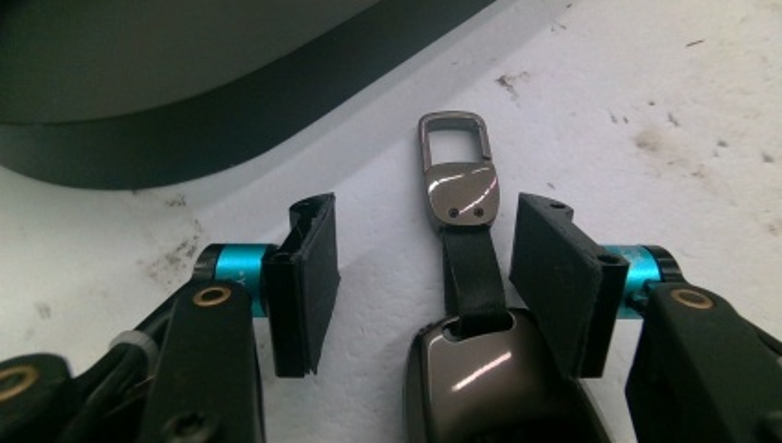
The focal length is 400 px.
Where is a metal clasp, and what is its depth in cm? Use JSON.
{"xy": [463, 187], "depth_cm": 11.2}
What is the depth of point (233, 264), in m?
0.075
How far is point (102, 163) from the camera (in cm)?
10.7
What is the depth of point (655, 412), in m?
0.063
